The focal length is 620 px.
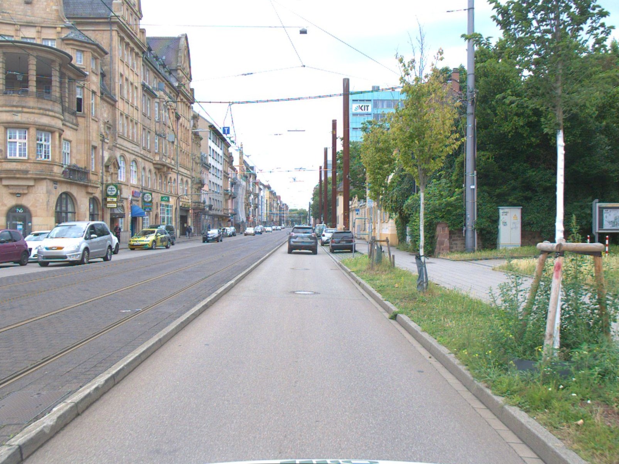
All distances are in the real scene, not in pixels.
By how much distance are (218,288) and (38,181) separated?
2947cm

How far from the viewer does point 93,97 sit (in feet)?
158

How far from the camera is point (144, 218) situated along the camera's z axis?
67096 millimetres

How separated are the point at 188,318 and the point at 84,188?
39.7 meters

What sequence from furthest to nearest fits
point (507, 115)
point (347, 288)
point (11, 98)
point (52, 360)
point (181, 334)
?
1. point (11, 98)
2. point (507, 115)
3. point (347, 288)
4. point (181, 334)
5. point (52, 360)

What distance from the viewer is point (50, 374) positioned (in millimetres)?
6072

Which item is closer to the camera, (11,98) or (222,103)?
(222,103)

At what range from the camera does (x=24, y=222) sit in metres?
46.8

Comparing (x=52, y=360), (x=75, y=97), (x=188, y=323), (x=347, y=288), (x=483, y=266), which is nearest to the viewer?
(x=52, y=360)

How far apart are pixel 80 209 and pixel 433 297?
3786cm

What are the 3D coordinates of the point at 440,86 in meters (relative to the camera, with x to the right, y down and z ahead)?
(2.88, -3.05, 13.74)

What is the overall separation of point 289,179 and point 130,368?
175 ft

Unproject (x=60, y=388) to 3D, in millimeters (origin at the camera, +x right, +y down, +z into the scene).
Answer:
(-2231, 1336, 5562)

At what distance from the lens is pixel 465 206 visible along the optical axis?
100 ft

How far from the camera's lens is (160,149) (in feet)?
231

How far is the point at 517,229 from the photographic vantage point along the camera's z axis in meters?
29.6

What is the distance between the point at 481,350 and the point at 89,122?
44.6m

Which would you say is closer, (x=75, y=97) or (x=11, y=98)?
(x=11, y=98)

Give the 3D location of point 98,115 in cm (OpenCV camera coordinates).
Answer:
(-1651, -870, 4845)

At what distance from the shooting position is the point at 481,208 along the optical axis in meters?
30.2

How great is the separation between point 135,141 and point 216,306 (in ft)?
178

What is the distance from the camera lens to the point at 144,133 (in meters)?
66.5

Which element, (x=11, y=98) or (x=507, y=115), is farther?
(x=11, y=98)
